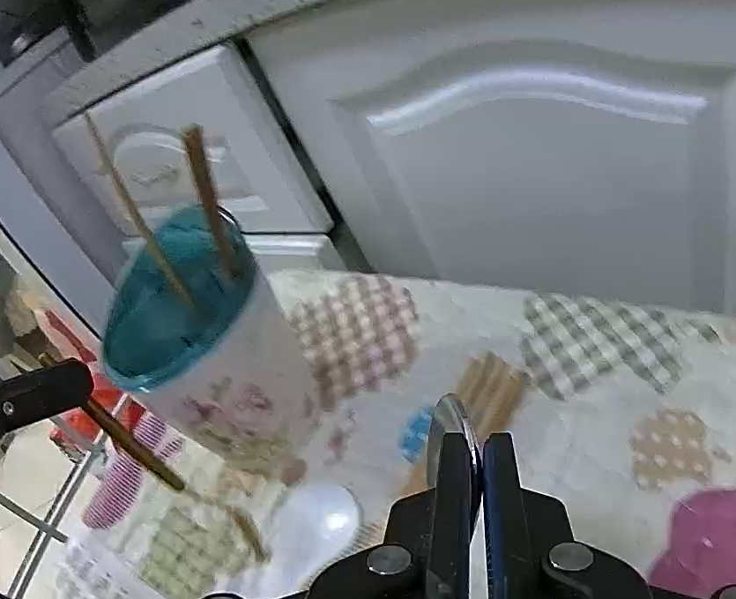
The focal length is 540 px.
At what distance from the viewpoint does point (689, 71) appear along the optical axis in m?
0.267

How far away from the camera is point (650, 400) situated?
0.269 m

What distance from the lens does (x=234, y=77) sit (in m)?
0.437

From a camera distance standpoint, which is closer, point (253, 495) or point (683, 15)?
point (683, 15)

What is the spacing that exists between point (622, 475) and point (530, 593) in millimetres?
212

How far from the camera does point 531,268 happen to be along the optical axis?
0.471 meters

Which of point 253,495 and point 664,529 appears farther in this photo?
point 253,495

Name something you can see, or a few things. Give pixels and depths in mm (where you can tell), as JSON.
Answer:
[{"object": "white spoon", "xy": [317, 521], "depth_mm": 307}, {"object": "gold-coloured fork", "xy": [148, 456]}]

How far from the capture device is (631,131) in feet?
1.053

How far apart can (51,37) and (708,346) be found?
3.204 feet

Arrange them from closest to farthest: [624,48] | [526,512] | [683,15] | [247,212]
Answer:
[526,512] → [683,15] → [624,48] → [247,212]

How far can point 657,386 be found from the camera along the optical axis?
0.893ft

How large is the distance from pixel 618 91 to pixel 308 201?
1.032 feet

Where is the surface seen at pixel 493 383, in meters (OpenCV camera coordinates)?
(0.075, 0.051, 0.321)

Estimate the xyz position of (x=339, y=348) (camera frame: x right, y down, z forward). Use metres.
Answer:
(-0.021, 0.037, 0.406)

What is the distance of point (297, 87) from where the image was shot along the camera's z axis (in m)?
0.442

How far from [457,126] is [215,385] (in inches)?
10.05

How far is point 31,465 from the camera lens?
4.792 feet
